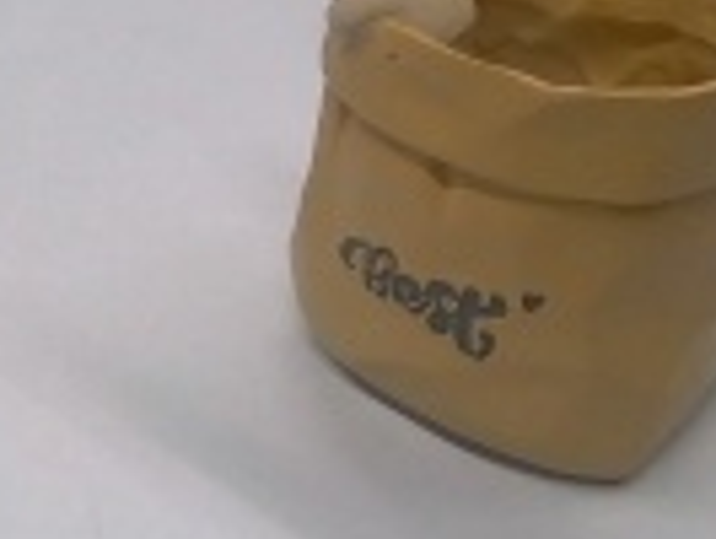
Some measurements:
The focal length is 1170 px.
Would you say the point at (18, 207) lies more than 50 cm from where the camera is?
no

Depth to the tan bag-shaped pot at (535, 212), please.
about 18.1 cm

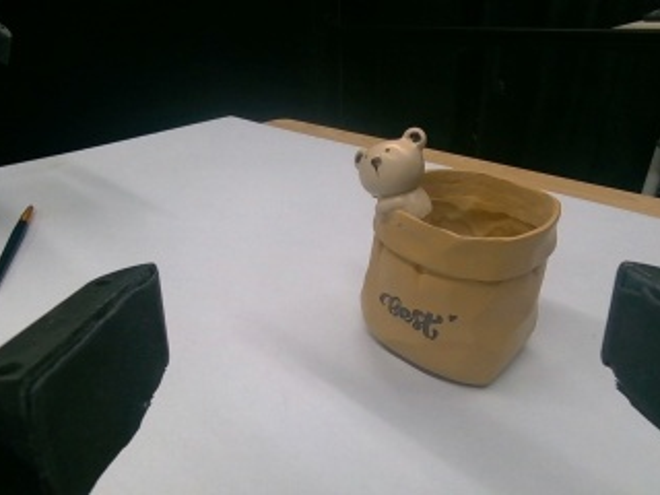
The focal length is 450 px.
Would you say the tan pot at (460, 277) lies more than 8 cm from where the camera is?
yes

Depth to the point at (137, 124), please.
about 98.6 cm

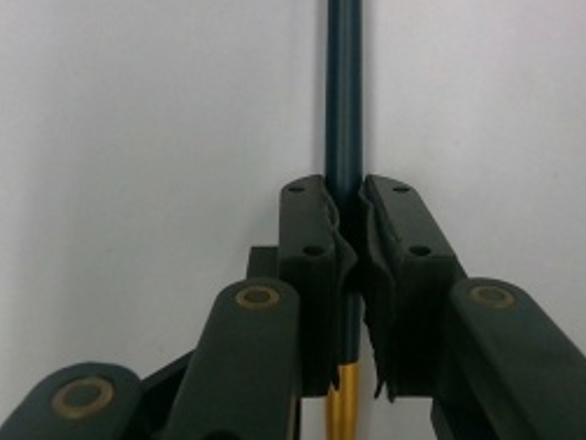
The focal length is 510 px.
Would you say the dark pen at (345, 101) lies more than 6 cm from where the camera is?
yes

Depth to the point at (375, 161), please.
about 10.2 cm

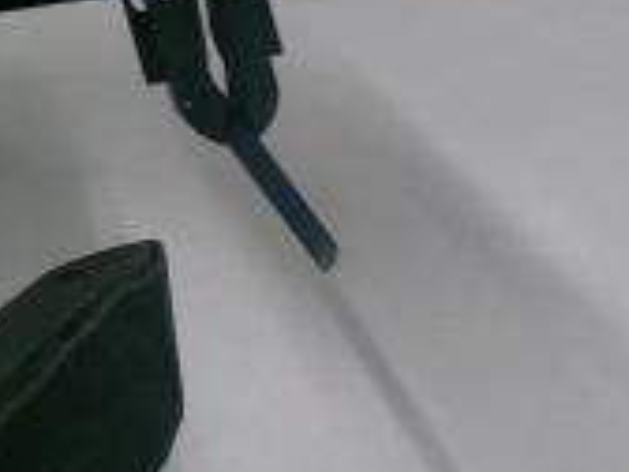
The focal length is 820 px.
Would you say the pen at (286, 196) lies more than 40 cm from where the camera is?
no

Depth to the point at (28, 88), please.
about 42.5 cm

